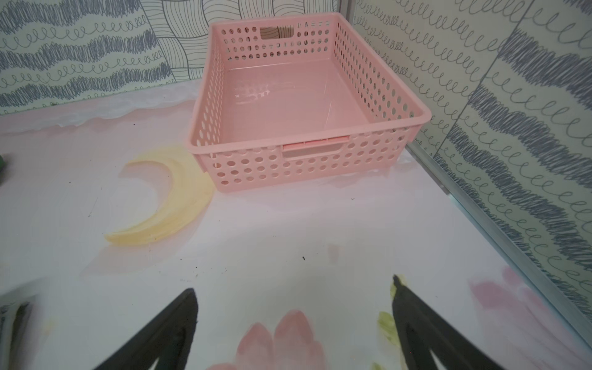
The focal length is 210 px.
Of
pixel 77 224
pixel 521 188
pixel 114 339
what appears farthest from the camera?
pixel 77 224

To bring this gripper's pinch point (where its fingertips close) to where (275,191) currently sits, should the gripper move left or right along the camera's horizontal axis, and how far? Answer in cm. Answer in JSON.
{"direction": "left", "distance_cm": 2.4}

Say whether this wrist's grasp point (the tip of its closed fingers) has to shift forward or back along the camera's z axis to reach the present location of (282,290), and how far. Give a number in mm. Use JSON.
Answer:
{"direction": "forward", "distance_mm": 107}

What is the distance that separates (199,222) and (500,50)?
37.0 cm

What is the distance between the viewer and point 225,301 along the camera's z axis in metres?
0.198

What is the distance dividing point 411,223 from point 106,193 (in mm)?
394

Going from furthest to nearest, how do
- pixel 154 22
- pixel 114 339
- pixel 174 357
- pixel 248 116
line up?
pixel 154 22, pixel 248 116, pixel 114 339, pixel 174 357

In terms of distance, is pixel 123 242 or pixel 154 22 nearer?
pixel 123 242

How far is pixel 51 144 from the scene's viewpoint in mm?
342

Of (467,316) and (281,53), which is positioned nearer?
(467,316)

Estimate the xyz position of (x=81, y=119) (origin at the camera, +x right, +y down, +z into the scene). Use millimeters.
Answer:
(-392, -108, 383)

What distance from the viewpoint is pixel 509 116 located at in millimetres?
218

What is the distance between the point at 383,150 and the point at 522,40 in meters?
0.150

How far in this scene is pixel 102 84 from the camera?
0.458 metres

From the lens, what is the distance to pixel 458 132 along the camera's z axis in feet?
0.900

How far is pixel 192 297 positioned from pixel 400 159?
0.306m

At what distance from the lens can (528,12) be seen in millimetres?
187

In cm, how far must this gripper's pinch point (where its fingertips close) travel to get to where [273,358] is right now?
11.6

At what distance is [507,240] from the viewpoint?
0.789 feet

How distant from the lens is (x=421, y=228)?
0.785 feet

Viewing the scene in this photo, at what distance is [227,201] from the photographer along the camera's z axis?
26.6 centimetres

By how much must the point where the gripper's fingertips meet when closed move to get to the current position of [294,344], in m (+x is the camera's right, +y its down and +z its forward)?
(0.001, 0.079, 0.082)

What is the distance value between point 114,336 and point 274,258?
0.152 m

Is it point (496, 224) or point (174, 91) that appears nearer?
point (496, 224)

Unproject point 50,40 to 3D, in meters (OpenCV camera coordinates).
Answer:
(-0.455, -0.247, 0.387)

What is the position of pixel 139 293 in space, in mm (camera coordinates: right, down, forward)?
(-151, 102, 204)

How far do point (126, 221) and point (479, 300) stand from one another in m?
0.387
